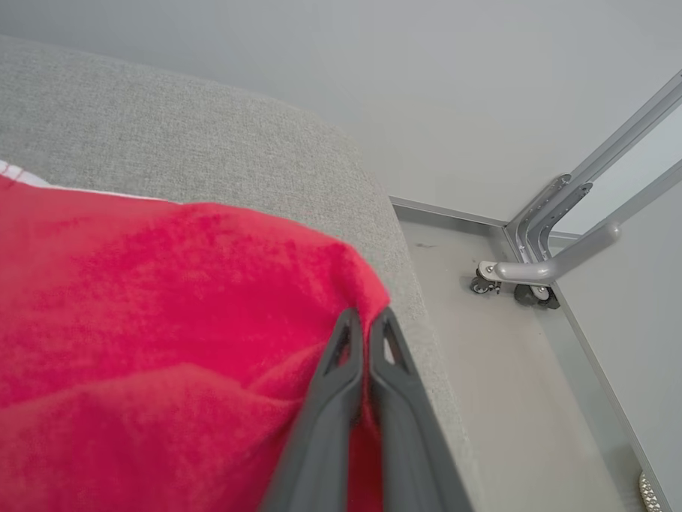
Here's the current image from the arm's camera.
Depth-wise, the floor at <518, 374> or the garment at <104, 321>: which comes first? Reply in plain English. The garment.
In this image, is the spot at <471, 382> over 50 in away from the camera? no
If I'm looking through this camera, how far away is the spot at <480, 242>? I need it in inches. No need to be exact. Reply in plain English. 34 in or so.
